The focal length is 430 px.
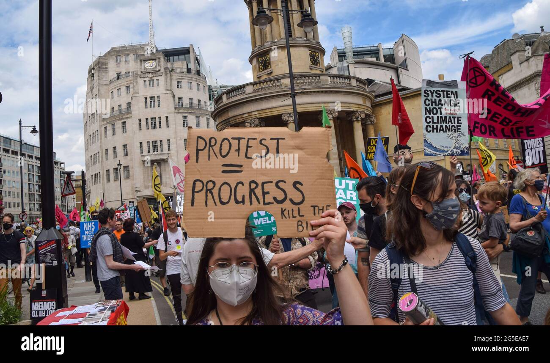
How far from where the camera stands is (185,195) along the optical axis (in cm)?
238

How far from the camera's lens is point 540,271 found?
597 cm

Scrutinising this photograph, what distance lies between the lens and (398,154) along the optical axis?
7.84 m

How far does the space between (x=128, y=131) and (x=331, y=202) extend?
74090 mm

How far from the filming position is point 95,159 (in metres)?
78.8

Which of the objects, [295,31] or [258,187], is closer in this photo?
[258,187]

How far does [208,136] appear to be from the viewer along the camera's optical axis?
2.44m

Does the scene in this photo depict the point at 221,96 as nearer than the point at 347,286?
No

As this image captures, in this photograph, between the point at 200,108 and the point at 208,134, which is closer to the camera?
the point at 208,134

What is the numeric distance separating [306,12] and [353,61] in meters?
46.2

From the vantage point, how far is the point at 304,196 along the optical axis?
2.34m

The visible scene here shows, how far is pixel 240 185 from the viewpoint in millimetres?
2389

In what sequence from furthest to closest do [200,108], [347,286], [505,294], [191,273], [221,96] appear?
[200,108]
[221,96]
[191,273]
[505,294]
[347,286]

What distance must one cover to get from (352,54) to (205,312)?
74.9 m

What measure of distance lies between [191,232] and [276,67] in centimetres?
3534

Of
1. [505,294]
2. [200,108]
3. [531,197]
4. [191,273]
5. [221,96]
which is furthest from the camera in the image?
[200,108]

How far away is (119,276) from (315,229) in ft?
18.6

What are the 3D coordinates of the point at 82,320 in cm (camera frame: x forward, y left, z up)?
(292, 131, -94)

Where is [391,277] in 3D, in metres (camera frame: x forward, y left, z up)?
(2.66, -0.72, -0.60)

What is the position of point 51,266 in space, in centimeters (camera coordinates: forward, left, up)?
(577, 301, -115)

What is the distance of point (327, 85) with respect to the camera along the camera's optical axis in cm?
3212

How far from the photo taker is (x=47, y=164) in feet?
19.0
